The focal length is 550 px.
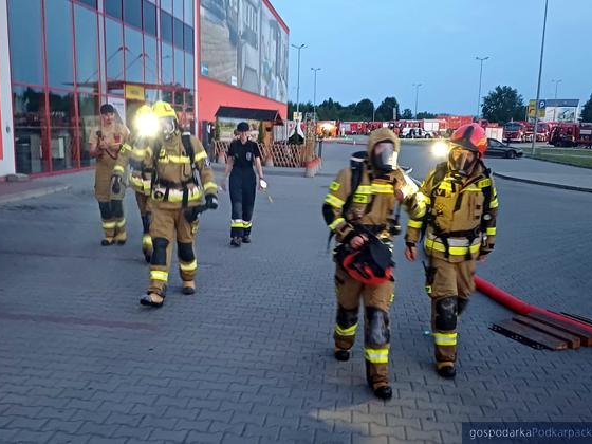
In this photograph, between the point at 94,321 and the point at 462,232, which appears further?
the point at 94,321

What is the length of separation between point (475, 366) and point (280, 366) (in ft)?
5.01

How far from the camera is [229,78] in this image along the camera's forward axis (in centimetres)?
3762

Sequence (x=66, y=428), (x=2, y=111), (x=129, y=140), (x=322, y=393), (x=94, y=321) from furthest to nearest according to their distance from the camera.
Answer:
(x=2, y=111) > (x=129, y=140) > (x=94, y=321) > (x=322, y=393) > (x=66, y=428)

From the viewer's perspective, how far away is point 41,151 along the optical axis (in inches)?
642

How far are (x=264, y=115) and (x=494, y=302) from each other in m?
22.9

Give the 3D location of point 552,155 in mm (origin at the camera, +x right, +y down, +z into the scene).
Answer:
(18109, -4669, 39221)

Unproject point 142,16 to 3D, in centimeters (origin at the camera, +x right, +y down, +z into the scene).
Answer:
(-625, -836, 2231)

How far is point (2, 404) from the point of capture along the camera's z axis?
345 centimetres

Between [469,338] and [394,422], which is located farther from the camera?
[469,338]

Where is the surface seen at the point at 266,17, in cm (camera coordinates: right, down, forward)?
(-269, -1887, 5081)

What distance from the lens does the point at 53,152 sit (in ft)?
55.5

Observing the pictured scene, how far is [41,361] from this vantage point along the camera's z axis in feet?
13.4

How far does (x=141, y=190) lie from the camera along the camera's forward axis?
6.08 metres

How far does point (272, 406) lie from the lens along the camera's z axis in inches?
140

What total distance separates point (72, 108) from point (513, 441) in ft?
57.7

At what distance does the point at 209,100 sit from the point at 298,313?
2900cm

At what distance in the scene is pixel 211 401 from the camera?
359 cm

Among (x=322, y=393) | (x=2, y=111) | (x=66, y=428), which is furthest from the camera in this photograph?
(x=2, y=111)

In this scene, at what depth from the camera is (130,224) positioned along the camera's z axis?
9807 millimetres

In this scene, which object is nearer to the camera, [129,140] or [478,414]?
[478,414]

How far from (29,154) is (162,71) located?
10.8m

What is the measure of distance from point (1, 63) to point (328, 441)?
14.4 metres
